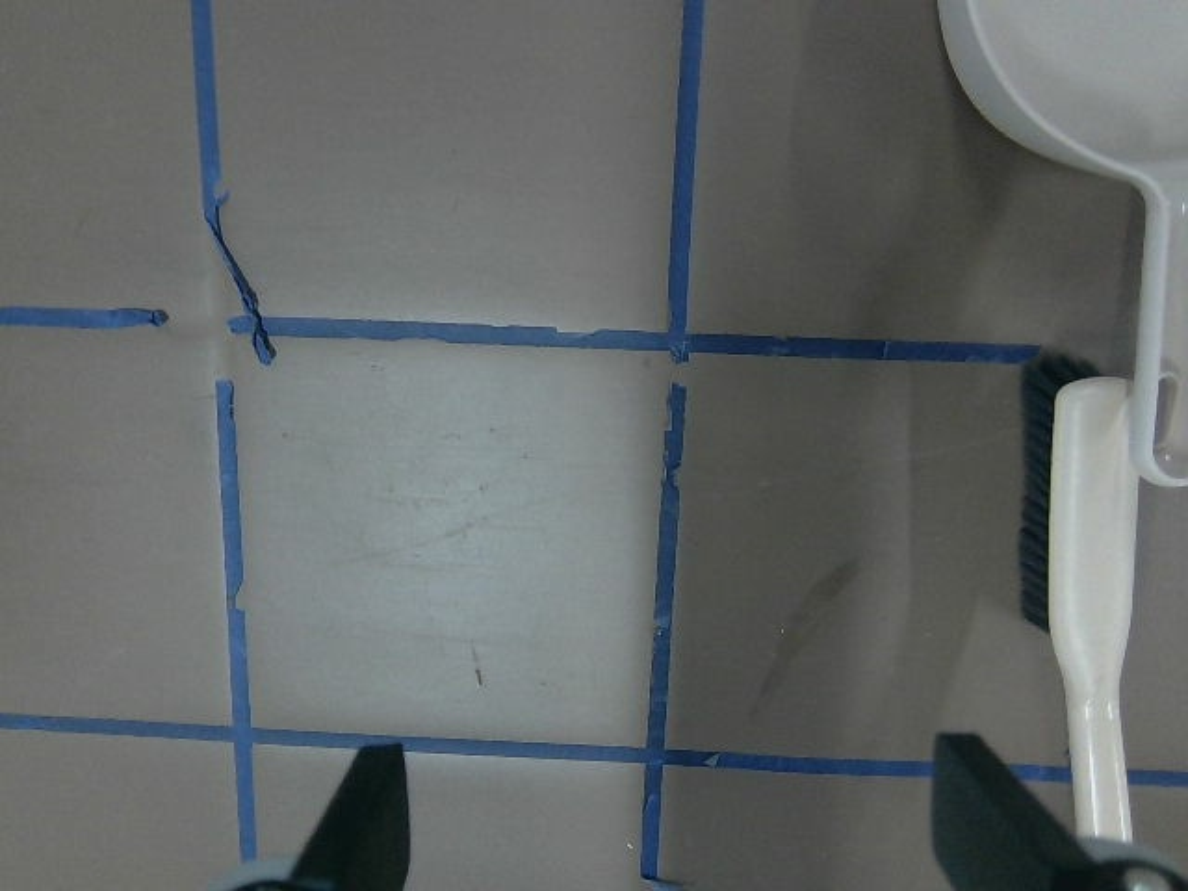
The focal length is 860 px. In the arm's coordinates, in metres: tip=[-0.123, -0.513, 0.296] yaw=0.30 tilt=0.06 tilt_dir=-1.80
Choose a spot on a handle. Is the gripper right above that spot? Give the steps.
Handle: at (1096, 481)
Going straight down, the gripper lands at: (644, 460)
Gap right in the image ~ 0.209 m
Gap up in the image ~ -0.004 m
Image right, in the arm's axes = (cos(yaw), sin(yaw)) = (cos(0.30), sin(0.30)) = (0.955, 0.296)
Image up, in the arm's axes = (-sin(yaw), cos(yaw)) = (-0.296, 0.955)
Move = gap right * image right + gap up * image up = 0.209 * (0.955, 0.296) + (-0.004) * (-0.296, 0.955) = (0.201, 0.058) m
New position = tip + move = (-0.123, -0.513) + (0.201, 0.058) = (0.078, -0.455) m
Length of the move = sqrt(0.201**2 + 0.058**2) = 0.209 m
Lined up (within 0.02 m)? 0.209 >= 0.02, so no
